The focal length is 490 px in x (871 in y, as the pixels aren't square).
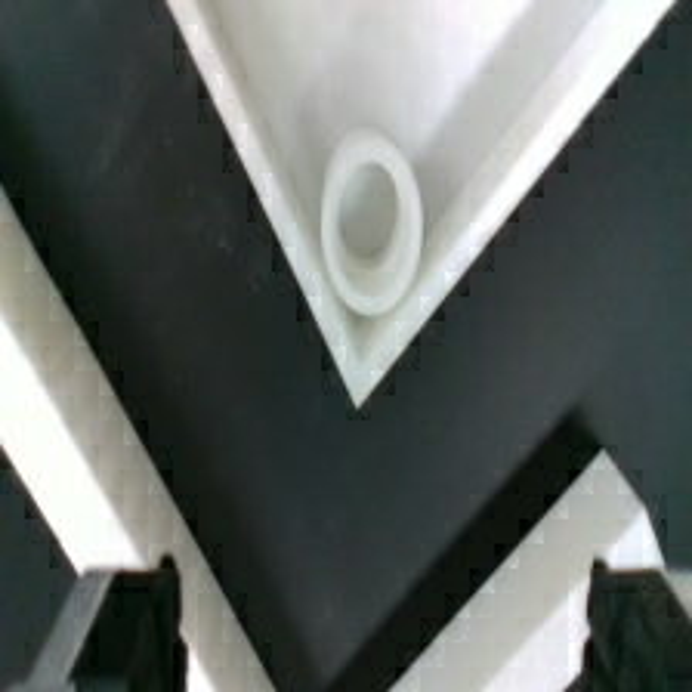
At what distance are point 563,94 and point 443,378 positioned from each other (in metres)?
0.074

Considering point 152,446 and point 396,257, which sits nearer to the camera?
point 396,257

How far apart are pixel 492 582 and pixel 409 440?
0.168ft

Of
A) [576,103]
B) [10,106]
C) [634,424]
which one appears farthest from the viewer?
[634,424]

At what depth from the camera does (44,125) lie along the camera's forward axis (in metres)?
0.174

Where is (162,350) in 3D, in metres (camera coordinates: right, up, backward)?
(-0.073, -0.002, -0.189)

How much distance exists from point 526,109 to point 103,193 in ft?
0.505

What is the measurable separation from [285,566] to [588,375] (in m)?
0.132

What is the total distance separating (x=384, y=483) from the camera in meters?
0.203

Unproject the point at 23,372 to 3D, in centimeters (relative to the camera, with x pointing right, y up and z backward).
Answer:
(-10.8, -0.6, -16.1)

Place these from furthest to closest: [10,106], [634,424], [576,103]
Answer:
[634,424] → [10,106] → [576,103]

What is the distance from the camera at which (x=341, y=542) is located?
0.207m

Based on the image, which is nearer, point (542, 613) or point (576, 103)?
point (576, 103)

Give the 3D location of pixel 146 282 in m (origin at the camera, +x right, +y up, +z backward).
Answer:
(-0.077, 0.012, -0.185)

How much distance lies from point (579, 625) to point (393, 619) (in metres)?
0.074

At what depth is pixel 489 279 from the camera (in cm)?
19.0

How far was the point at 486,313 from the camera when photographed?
0.192 meters

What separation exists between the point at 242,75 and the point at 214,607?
0.374ft

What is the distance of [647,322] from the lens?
19.6 centimetres

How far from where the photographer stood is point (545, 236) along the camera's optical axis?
0.616ft

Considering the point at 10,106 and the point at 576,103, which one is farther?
the point at 10,106

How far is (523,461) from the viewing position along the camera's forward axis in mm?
203

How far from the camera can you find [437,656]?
209 millimetres
